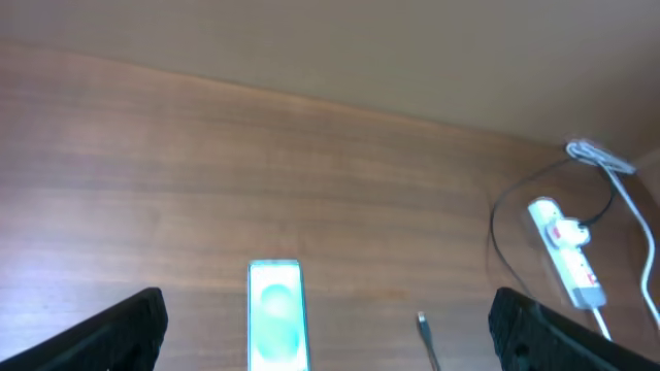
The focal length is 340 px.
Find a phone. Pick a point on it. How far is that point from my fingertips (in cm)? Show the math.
Where the fingertips would meet: at (327, 304), depth ~ 9.5 cm
Phone: at (278, 349), depth ~ 39.5 cm
Ahead = object depth - fingertip depth = 39.5 - 9.5 = 30.0 cm
Right of the fingertips ~ -6.1 cm
Down from the fingertips ~ 16.0 cm
Straight-line distance = sqrt(ahead**2 + right**2 + down**2) = sqrt(30.0**2 + (-6.1)**2 + 16.0**2) = 34.5 cm
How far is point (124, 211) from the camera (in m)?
0.429
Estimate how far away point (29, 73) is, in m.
0.489
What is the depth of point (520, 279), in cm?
56.8
